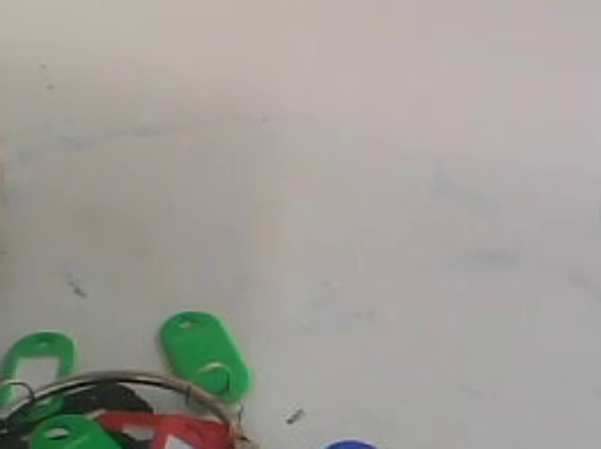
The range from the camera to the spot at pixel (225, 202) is 46 centimeters.
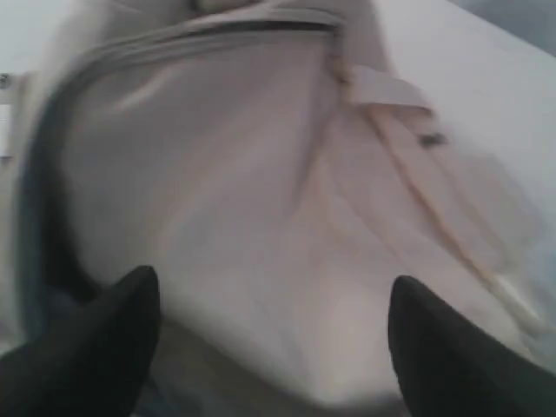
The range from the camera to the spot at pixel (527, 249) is 45 centimeters.
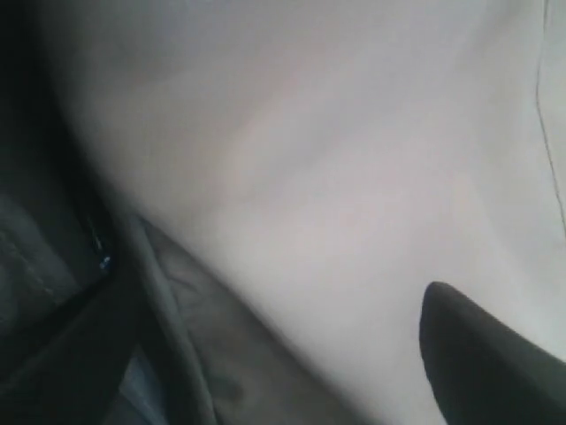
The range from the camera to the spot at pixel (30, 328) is 8 centimeters.
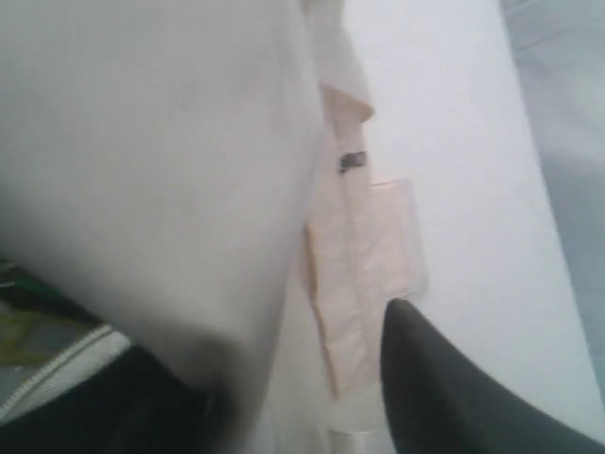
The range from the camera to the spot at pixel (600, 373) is 54 centimeters.
